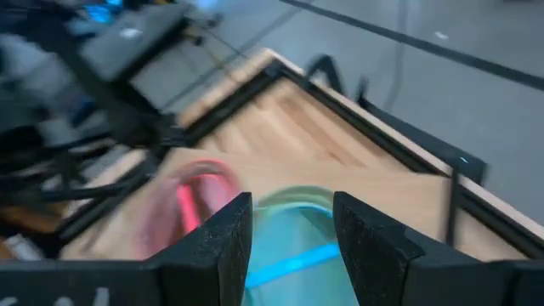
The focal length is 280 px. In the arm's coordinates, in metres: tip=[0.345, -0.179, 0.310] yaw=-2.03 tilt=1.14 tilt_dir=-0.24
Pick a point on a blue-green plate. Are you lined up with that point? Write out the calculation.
Blue-green plate: at (293, 246)
Going straight down, the gripper lands at: (370, 302)
Gap right in the picture ≈ -0.063 m
Gap up in the picture ≈ 0.057 m
Picture right, in the arm's axes = (cos(yaw), sin(yaw)) = (cos(-2.03), sin(-2.03)) = (-0.443, -0.896)
Picture up, in the arm's axes = (-sin(yaw), cos(yaw)) = (0.896, -0.443)
Move = gap right × picture right + gap up × picture up = -0.063 × (-0.443, -0.896) + 0.057 × (0.896, -0.443) = (0.079, 0.031) m
Goal = tip + move = (0.345, -0.179) + (0.079, 0.031) = (0.424, -0.148) m
Distance to move = √(0.079² + 0.031²) = 0.085 m
Lined up (within 0.02 m)? 0.085 ≥ 0.02, so no
